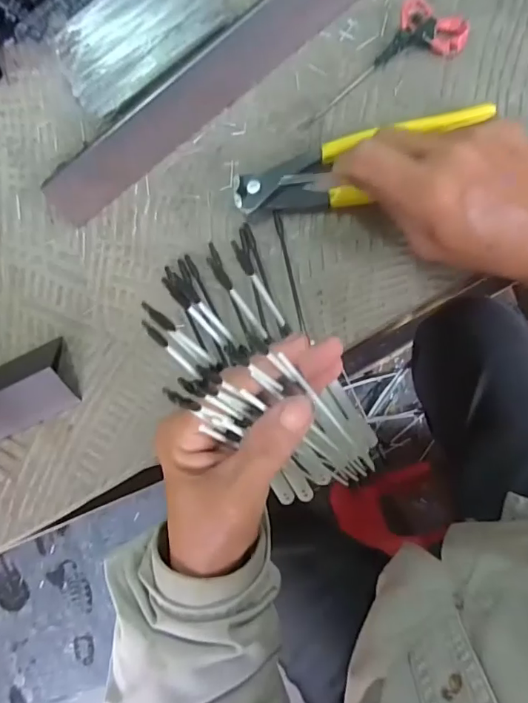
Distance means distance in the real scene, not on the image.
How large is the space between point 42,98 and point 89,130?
5.8cm

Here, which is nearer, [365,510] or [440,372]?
[440,372]

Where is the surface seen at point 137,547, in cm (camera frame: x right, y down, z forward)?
(-7.1, 11.0, 28.2)

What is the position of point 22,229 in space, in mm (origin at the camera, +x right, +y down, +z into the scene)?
(-184, -94, 380)

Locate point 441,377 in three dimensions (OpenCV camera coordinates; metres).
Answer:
(0.199, 0.029, 0.558)

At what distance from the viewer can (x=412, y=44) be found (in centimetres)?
32.2

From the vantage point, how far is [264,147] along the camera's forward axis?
0.340 m

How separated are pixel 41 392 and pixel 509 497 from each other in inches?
16.64

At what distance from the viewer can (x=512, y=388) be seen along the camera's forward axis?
49.9cm

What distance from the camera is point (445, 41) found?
31.6cm

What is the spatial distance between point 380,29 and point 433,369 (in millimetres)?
360

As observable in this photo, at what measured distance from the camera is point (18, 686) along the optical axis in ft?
4.067

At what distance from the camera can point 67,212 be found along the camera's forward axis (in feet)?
1.183

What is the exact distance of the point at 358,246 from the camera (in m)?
0.320

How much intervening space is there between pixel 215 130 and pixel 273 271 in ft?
0.372

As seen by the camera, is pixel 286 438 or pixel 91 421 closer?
pixel 286 438

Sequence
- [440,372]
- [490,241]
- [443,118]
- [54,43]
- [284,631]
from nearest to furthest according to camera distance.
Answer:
[490,241]
[443,118]
[54,43]
[284,631]
[440,372]

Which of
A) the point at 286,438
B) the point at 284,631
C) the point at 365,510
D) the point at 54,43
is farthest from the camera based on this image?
the point at 365,510

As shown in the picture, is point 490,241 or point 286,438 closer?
point 286,438

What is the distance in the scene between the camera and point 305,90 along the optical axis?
0.338 meters

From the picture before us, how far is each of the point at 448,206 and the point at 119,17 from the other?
29.3 centimetres

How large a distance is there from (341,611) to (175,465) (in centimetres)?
32.9

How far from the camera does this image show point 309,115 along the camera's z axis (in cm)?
33.7
